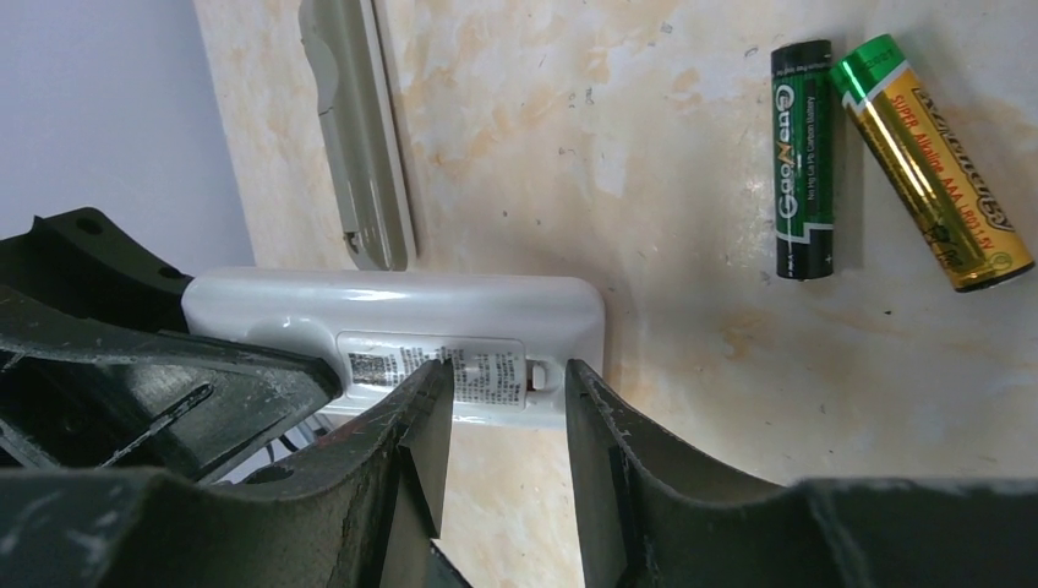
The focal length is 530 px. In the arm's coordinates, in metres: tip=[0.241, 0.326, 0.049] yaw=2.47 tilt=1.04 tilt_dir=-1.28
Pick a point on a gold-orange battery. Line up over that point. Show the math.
Gold-orange battery: at (978, 248)
Where the gripper would land: (508, 369)
Gap right in the picture: about 0.088 m
Gap up in the picture: about 0.051 m
Picture right, in the arm's axes = (cos(yaw), sin(yaw)) = (cos(2.47), sin(2.47)) = (-0.783, 0.622)
Picture up, in the arm's axes = (-sin(yaw), cos(yaw)) = (-0.622, -0.783)
Move = gap right * picture right + gap up * picture up = 0.088 * (-0.783, 0.622) + 0.051 * (-0.622, -0.783) = (-0.101, 0.015) m
Goal = tip + move = (0.241, 0.326) + (-0.101, 0.015) = (0.140, 0.341) m
Distance to move = sqrt((-0.101)^2 + 0.015^2) = 0.102 m
Lined up before moving (within 0.02 m)? 0.102 >= 0.02, so no
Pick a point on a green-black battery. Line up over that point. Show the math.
Green-black battery: at (802, 91)
Where the gripper would land: (508, 369)
Gap right in the picture: about 0.059 m
Gap up in the picture: about 0.074 m
Picture right, in the arm's axes = (cos(yaw), sin(yaw)) = (cos(2.47), sin(2.47)) = (-0.783, 0.622)
Picture up, in the arm's axes = (-sin(yaw), cos(yaw)) = (-0.622, -0.783)
Move = gap right * picture right + gap up * picture up = 0.059 * (-0.783, 0.622) + 0.074 * (-0.622, -0.783) = (-0.092, -0.021) m
Goal = tip + move = (0.241, 0.326) + (-0.092, -0.021) = (0.149, 0.305) m
Distance to move = sqrt((-0.092)^2 + (-0.021)^2) = 0.094 m
Lined up before moving (within 0.02 m)? 0.094 >= 0.02, so no
